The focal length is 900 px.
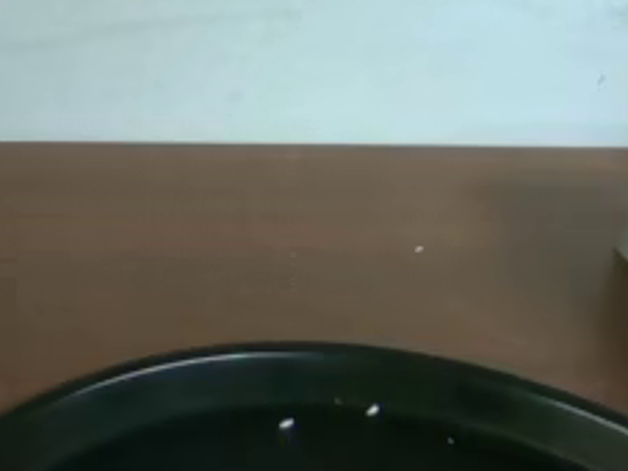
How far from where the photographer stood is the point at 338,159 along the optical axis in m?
0.642

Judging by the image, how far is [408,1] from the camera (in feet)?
2.062

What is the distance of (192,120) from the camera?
62.8 cm

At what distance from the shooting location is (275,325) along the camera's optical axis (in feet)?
1.472

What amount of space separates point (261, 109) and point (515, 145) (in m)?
0.195

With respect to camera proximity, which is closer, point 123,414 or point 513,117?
point 123,414

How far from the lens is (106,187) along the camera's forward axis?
0.555m

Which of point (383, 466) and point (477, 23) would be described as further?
point (477, 23)

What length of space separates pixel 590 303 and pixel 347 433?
19.3 centimetres

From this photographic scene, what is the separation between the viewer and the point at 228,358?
0.384m

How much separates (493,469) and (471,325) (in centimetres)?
11.2

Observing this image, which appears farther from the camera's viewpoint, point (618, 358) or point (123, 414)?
point (618, 358)

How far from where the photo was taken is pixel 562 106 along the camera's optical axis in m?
0.699

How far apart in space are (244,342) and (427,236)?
193 millimetres

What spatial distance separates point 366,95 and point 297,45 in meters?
0.064

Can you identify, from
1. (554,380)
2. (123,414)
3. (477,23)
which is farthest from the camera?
(477,23)

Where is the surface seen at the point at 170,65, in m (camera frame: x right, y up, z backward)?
(-0.098, 0.115, -0.605)

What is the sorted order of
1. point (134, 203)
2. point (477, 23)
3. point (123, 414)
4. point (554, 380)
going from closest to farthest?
1. point (123, 414)
2. point (554, 380)
3. point (134, 203)
4. point (477, 23)

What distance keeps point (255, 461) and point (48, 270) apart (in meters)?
0.175

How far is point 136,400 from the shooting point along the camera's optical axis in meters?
0.360

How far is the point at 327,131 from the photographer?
65.9 centimetres

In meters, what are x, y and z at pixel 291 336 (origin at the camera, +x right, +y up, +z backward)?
(-0.012, -0.049, -0.444)

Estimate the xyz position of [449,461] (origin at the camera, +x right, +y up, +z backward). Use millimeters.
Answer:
(52, -91, -376)
